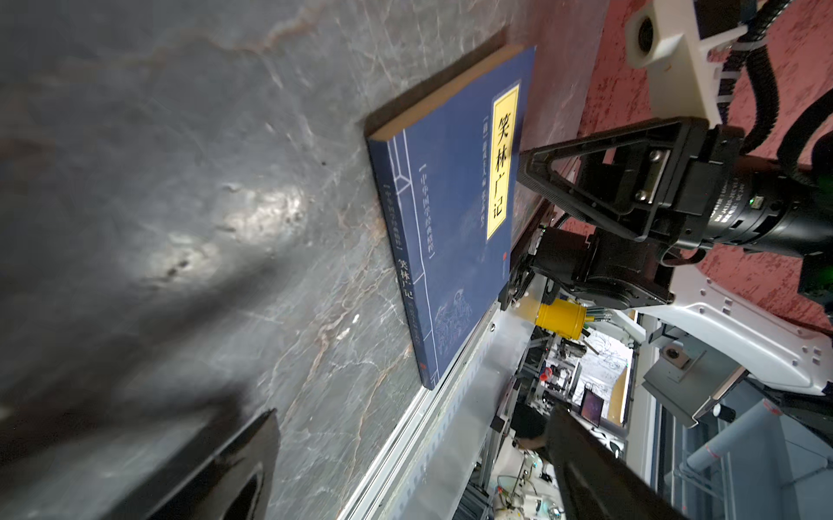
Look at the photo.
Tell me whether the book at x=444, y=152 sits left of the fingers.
No
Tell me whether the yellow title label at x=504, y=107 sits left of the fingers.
No
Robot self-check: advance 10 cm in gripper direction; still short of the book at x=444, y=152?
No
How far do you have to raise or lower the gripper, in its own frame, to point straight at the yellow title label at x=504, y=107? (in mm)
up by 85
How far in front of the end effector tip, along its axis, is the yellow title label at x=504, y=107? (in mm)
124
